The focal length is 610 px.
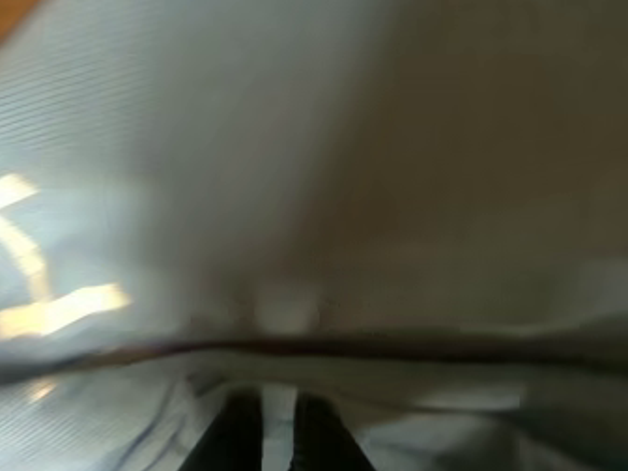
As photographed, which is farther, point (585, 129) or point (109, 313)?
point (109, 313)

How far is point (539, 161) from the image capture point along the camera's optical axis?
0.276 ft

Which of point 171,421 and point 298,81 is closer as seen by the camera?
point 298,81

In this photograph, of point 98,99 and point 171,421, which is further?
point 171,421

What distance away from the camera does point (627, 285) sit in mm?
88

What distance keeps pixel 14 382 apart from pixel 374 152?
7.9 centimetres

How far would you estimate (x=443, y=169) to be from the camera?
86 millimetres

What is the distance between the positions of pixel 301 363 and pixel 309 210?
0.026 meters

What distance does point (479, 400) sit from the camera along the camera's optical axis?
99 millimetres

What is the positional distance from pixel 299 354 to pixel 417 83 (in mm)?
47

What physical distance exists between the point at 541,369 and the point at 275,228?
0.152 ft

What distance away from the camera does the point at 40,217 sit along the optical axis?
9.6 centimetres

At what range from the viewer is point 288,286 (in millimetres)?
97

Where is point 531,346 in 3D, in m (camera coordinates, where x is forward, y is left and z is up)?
(0.095, -0.033, -0.017)

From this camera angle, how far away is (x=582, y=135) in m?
0.083

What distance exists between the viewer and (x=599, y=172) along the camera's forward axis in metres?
0.084

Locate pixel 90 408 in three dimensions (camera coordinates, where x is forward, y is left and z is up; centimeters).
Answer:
(10.8, 4.0, -3.1)

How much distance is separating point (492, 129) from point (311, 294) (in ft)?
0.120

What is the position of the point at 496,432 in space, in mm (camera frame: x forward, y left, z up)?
(100, -29, -31)

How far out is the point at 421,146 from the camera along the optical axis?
0.086m

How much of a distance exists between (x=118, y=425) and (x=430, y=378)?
0.056m
